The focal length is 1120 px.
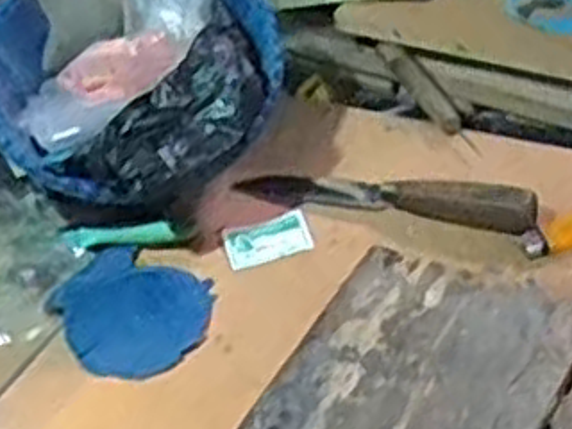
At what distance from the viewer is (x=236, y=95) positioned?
0.847 meters

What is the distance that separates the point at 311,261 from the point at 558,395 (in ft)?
0.811

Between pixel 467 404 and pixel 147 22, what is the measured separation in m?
0.491

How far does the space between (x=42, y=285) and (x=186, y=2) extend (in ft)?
0.920

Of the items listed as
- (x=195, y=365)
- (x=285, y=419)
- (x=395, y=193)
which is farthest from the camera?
(x=395, y=193)

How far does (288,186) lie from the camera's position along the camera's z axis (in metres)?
0.914

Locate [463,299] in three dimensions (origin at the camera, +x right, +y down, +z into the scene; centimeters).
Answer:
(11.9, 5.7, 74.2)

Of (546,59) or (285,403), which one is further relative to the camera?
(546,59)

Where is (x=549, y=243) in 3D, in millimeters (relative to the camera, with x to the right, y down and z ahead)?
(193, 22, 813)

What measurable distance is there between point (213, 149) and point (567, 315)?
0.289 meters

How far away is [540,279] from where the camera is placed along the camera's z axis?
786 millimetres

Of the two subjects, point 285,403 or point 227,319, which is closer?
point 285,403

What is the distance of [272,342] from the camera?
2.596 ft

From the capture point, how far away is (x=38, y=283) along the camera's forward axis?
88.5 centimetres

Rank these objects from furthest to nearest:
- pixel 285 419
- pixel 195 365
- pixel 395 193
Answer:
1. pixel 395 193
2. pixel 195 365
3. pixel 285 419

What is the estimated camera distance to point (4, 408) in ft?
2.586

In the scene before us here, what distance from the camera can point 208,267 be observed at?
2.841 feet

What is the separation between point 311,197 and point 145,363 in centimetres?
19.5

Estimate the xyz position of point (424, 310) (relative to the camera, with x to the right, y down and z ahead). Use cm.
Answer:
(9.2, 6.4, 74.1)

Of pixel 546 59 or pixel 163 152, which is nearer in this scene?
pixel 163 152

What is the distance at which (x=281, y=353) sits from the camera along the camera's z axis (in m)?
0.780

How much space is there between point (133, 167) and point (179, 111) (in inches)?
2.15

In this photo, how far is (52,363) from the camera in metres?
0.812
